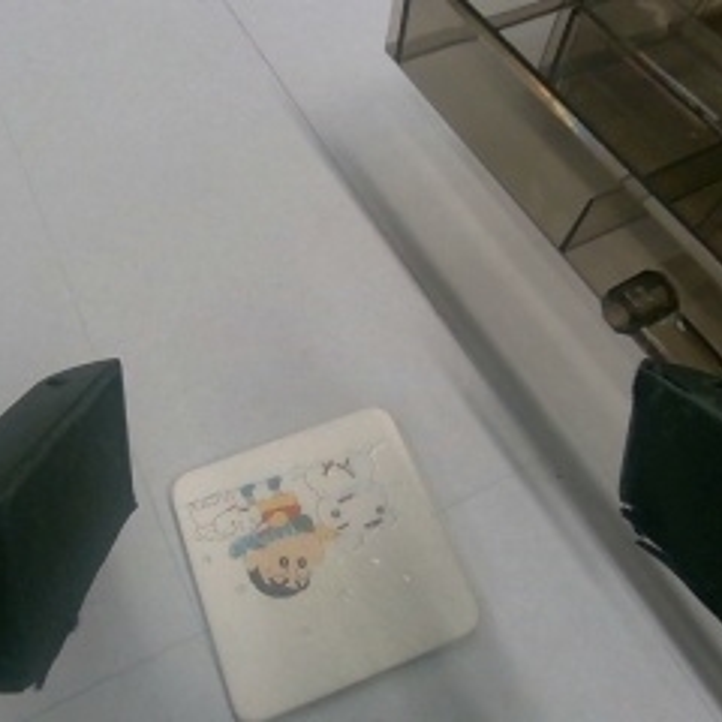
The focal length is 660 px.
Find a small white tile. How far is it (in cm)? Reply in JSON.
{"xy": [326, 558], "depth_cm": 15.2}
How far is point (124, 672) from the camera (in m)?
0.144
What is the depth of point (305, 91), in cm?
22.6
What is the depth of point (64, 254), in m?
0.194
